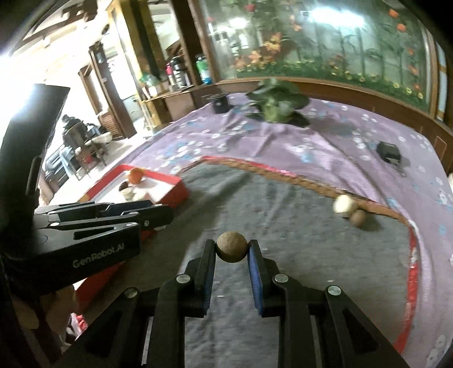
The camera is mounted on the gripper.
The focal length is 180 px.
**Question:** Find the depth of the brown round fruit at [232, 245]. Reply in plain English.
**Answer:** I'd estimate 110 millimeters.

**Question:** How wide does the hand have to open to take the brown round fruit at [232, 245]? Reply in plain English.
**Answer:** I'd put it at 22 millimeters.

